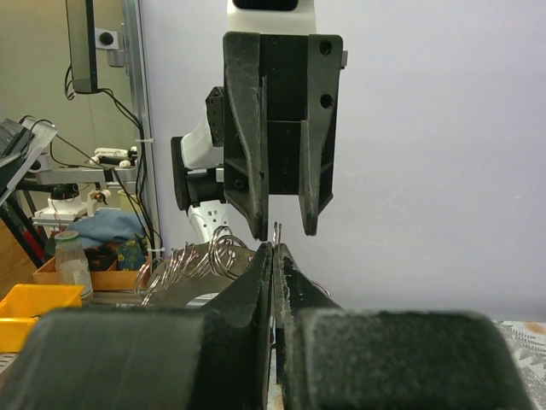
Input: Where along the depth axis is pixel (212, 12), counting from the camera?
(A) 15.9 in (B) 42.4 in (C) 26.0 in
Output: C
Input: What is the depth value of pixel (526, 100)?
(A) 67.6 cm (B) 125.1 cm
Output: A
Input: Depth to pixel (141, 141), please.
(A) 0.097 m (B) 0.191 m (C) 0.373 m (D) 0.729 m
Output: D
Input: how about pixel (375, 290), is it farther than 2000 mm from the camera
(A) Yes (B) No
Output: B
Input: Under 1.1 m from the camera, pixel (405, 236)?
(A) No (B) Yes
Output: B
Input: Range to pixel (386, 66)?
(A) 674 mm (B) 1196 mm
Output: A
